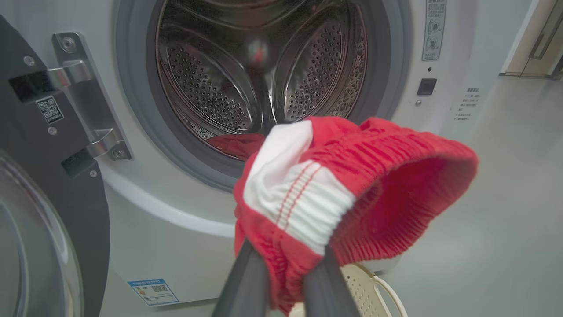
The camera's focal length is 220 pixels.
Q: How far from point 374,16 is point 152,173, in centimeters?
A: 31 centimeters
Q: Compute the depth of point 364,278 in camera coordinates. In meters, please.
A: 0.37 meters
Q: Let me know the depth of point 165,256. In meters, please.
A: 0.34 meters
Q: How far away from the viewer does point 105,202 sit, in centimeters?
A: 22 centimeters
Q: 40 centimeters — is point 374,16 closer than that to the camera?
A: Yes
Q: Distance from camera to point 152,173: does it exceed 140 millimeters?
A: Yes
